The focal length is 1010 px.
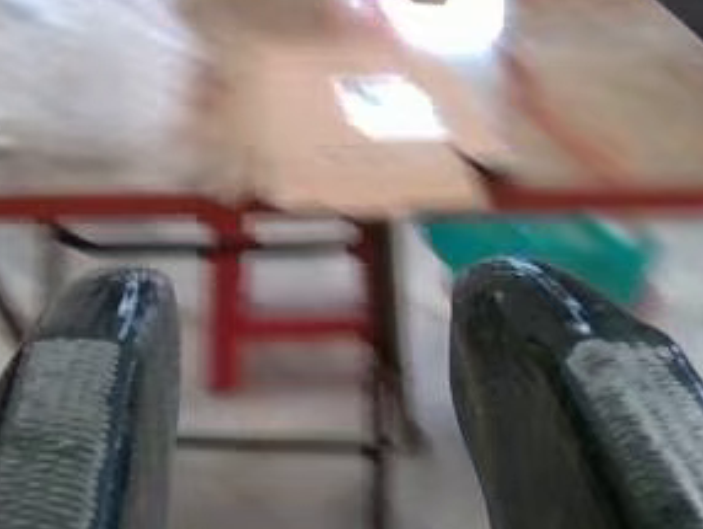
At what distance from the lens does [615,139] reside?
1.836ft

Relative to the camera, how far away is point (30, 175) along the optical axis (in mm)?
552

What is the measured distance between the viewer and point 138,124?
58.5 centimetres

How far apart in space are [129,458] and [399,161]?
1.505 ft

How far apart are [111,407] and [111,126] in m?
0.526

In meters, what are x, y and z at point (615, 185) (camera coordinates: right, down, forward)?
(0.130, -0.039, 0.510)

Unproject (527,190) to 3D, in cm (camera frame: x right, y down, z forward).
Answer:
(8.7, -3.7, 51.4)

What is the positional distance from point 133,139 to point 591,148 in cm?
25.9

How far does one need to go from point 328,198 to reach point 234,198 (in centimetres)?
5.5

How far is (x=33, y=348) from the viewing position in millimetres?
71

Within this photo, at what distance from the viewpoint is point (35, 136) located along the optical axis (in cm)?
57.2

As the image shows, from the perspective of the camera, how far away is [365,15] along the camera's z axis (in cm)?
86.3

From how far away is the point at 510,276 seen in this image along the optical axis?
9.2 cm

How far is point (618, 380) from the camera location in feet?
0.233

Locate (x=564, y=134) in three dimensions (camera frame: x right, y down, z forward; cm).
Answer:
(11.8, -7.3, 57.2)

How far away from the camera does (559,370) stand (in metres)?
0.074

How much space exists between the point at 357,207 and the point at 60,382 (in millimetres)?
401
